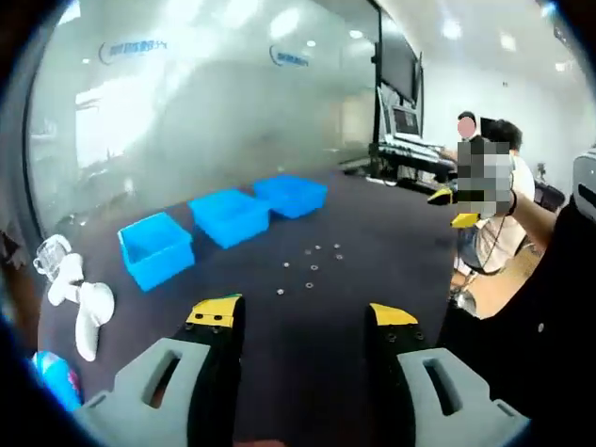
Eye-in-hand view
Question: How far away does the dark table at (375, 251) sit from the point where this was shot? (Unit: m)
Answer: 0.329 meters

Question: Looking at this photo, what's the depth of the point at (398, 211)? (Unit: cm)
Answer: 47.5 centimeters

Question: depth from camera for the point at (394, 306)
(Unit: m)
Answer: 0.221 meters

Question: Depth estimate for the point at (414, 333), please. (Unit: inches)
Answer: 2.7 inches

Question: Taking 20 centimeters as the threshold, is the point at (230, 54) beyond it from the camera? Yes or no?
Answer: yes

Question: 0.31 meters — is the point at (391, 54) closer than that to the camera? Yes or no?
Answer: no

